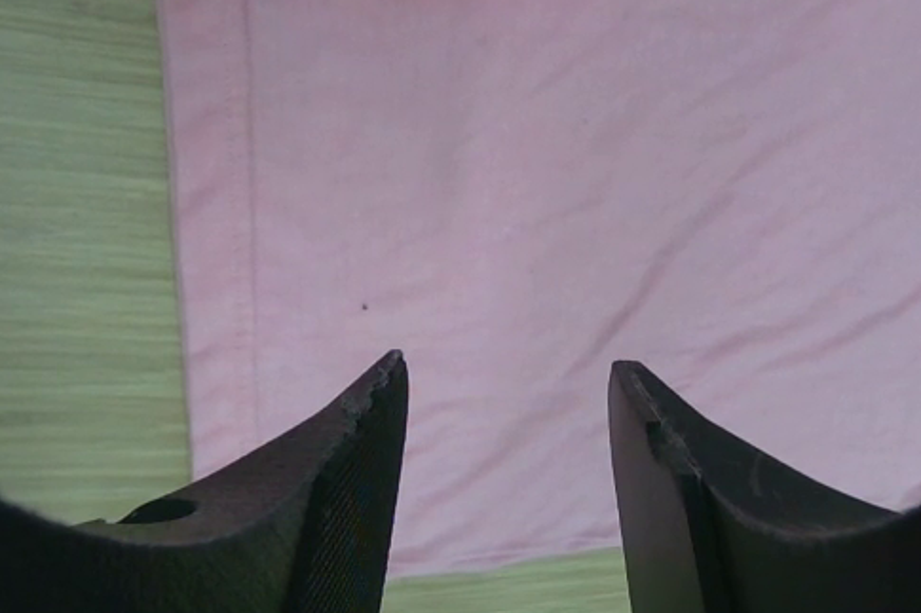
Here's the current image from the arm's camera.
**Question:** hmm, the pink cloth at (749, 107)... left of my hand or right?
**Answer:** Easy: right.

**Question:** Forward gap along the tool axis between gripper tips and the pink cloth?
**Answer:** Around 14.2 centimetres to go.

